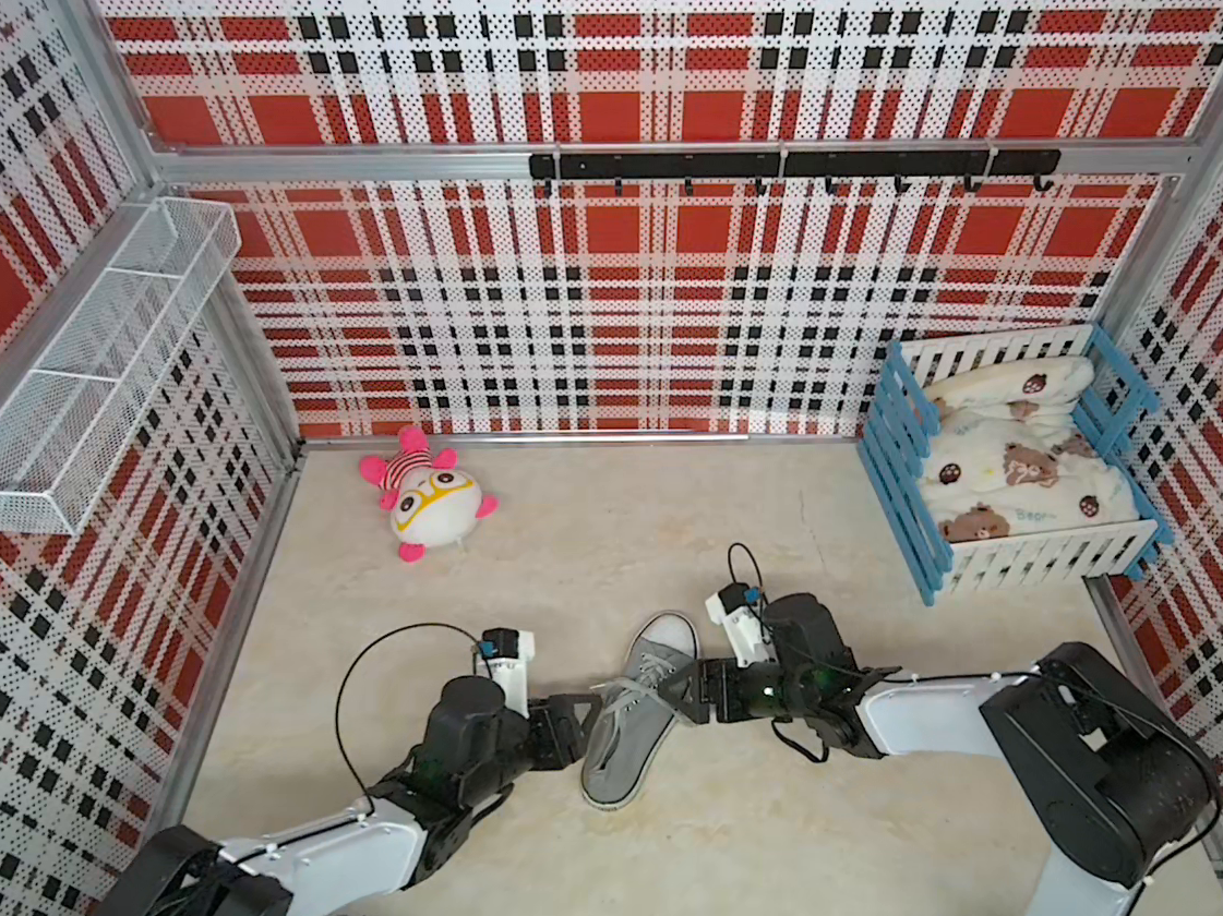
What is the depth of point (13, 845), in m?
0.729
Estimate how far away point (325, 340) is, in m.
1.166
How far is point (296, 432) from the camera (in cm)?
126.5
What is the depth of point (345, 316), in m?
1.133
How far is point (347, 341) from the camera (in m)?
1.173
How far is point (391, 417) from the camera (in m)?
1.266
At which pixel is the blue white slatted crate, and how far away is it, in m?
(979, 568), 1.021 m
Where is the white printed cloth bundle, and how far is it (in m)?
(1006, 454), 1.063 m
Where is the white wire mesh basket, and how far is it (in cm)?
(26, 474), 69.1 cm
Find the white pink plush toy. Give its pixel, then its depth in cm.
(429, 499), 106.1 cm
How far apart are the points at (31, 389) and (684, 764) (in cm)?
73.6
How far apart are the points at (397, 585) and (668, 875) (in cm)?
51.7
